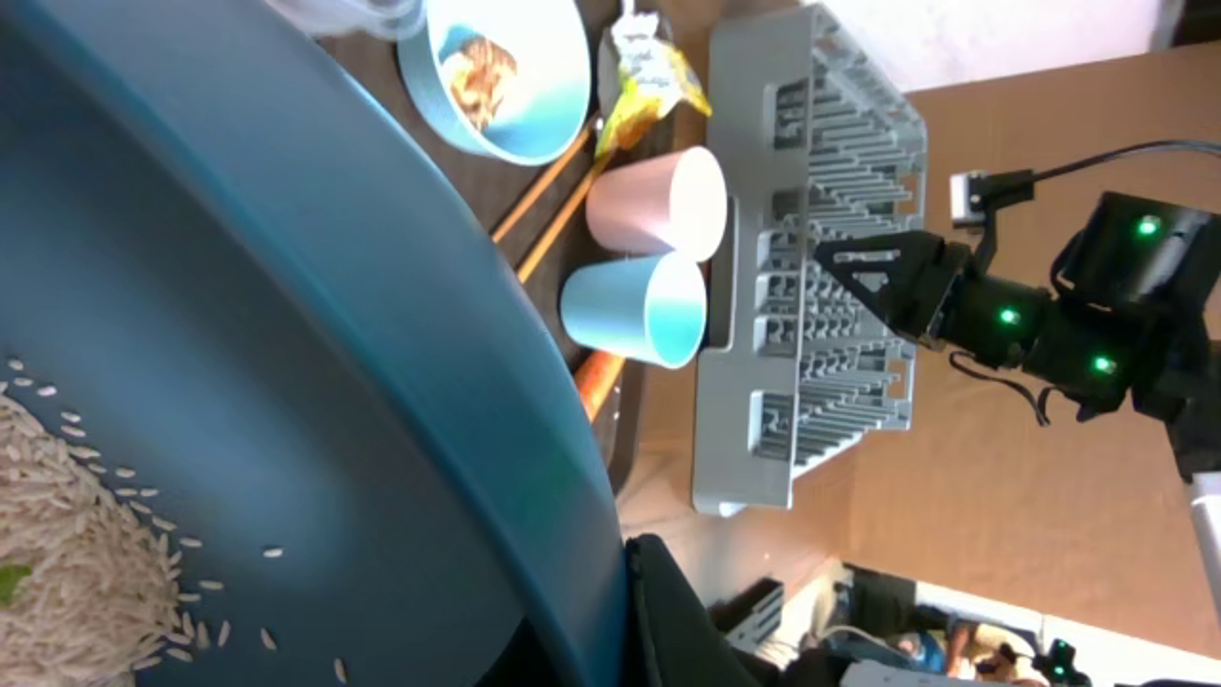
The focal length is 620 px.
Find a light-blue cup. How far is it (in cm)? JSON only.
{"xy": [634, 302], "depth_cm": 40.2}
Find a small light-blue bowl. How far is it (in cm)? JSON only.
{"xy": [537, 27], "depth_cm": 38.7}
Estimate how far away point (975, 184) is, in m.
0.441
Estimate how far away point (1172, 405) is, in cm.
35.8
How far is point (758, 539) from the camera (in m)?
0.771
